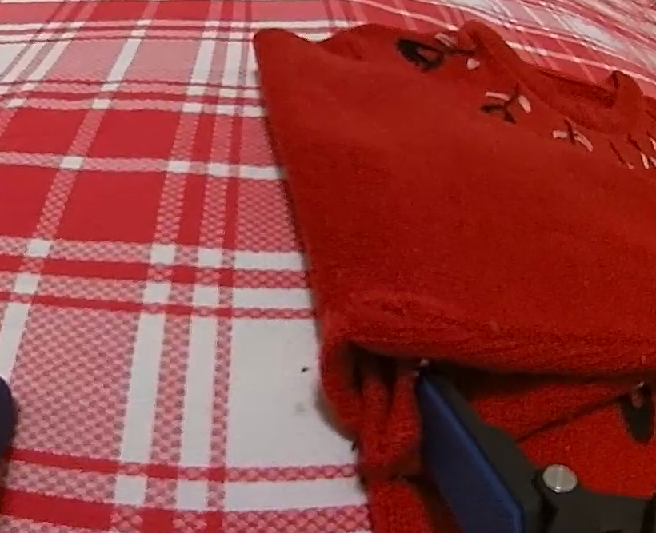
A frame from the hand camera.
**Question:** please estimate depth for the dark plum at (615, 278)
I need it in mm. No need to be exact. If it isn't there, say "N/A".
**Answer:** N/A

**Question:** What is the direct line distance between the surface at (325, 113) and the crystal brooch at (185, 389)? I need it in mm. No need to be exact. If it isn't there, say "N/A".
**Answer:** N/A

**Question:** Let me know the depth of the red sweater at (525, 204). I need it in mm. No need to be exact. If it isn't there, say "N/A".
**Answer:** 154

